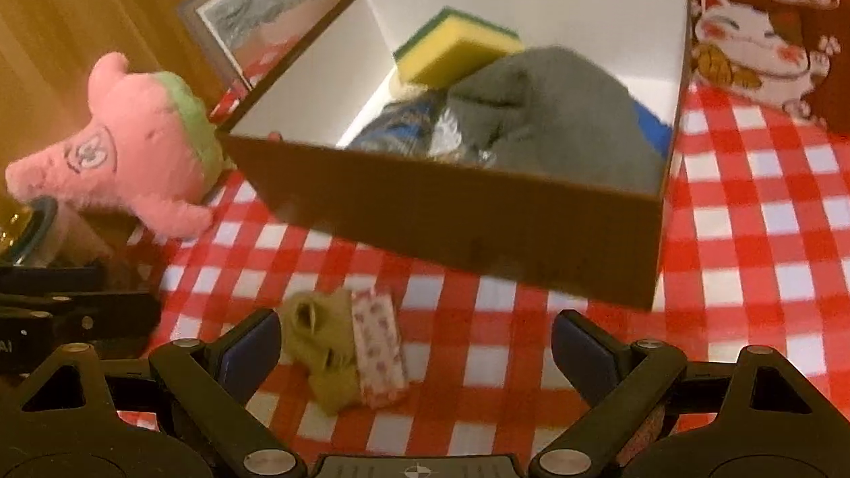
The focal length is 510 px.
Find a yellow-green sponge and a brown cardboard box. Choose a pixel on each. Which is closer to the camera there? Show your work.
Yellow-green sponge: at (453, 44), depth: about 38.9 cm
Brown cardboard box: at (592, 242), depth: about 26.6 cm
Compare the depths: 26.6 < 38.9
Closer to the camera: brown cardboard box
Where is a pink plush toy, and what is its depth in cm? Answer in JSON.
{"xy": [146, 157], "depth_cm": 44.4}
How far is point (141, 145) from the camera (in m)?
0.441
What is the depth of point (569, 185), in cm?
23.9
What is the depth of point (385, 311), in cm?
35.6
